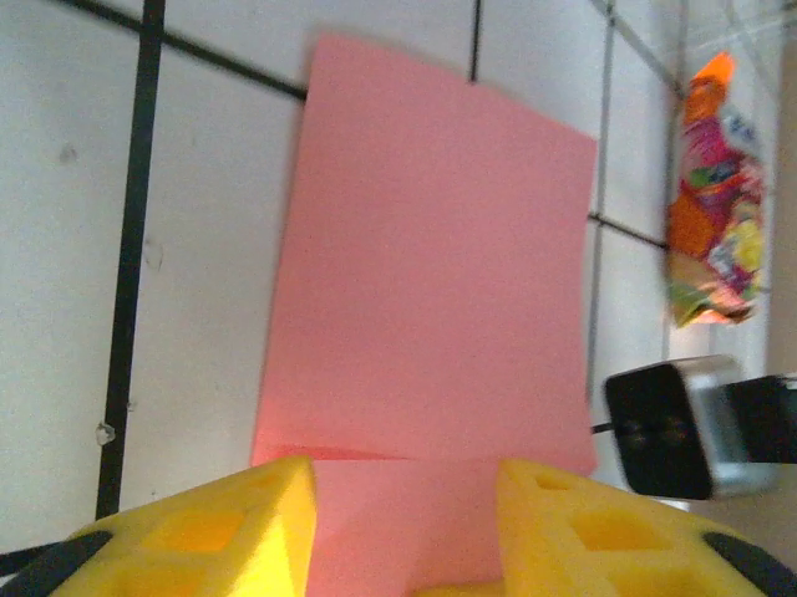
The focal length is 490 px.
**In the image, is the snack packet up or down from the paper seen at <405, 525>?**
up

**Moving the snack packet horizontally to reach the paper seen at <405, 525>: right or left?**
left

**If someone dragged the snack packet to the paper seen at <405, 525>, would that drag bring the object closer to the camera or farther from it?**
closer

